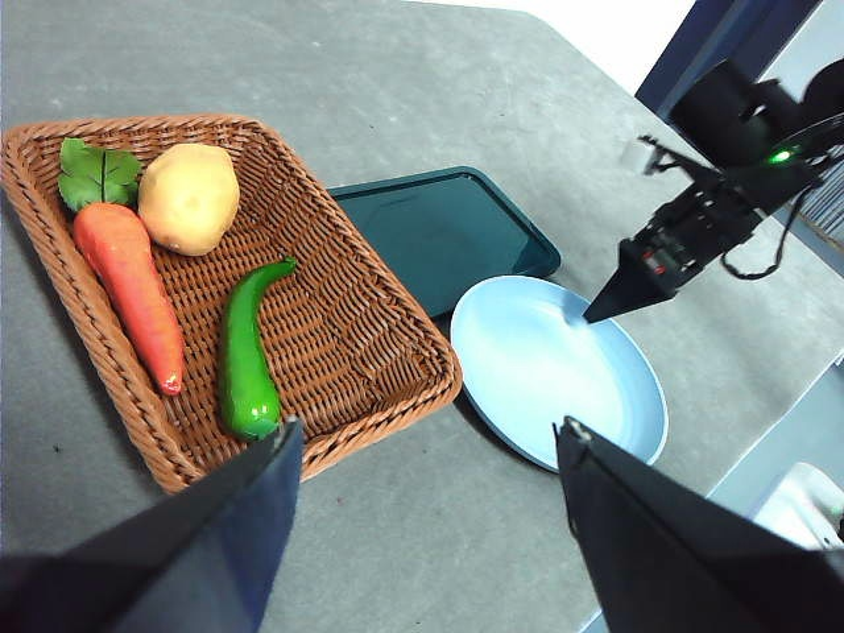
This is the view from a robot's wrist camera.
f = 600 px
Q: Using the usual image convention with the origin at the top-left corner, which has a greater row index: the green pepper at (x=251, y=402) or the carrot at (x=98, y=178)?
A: the green pepper
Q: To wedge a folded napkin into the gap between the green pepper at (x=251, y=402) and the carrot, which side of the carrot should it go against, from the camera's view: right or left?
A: right
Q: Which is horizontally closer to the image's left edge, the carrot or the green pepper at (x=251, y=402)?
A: the carrot
